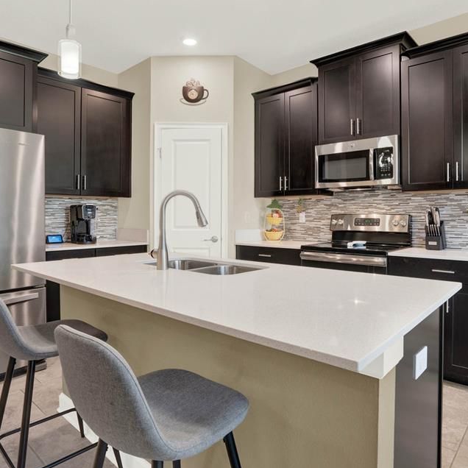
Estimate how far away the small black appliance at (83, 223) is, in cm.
385.2
